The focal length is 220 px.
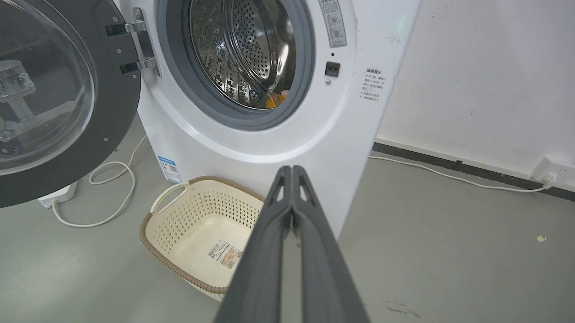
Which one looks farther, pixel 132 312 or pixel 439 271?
pixel 439 271

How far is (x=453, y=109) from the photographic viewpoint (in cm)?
77.4

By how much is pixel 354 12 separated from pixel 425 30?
0.567 m

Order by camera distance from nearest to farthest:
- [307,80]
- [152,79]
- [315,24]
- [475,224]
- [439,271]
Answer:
[315,24] < [307,80] < [152,79] < [439,271] < [475,224]

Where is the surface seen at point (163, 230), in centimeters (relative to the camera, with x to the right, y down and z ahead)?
(-30.9, 18.0, 55.3)

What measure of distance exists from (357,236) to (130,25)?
771 mm

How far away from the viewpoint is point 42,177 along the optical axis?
1.334 ft

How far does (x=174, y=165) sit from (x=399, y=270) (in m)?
0.728

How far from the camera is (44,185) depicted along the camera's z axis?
0.415 metres

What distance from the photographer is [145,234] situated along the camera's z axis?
0.478 meters

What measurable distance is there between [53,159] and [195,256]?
0.380 meters

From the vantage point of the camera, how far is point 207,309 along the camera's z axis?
50.1 centimetres

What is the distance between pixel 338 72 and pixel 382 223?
54.0 centimetres

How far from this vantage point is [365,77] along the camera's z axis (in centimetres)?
32.9

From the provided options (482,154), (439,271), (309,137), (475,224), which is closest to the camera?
(309,137)

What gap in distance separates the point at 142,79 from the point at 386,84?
53.8 cm

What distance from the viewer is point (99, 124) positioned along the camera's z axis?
17.65 inches

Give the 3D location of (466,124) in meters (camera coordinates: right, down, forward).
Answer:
(0.664, -0.132, 0.785)

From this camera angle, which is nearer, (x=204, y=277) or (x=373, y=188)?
(x=204, y=277)

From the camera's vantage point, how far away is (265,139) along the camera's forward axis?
505 mm

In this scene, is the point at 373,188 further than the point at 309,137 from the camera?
Yes

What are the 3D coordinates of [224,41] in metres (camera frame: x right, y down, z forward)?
(-0.199, -0.387, 0.712)

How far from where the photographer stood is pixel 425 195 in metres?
0.795
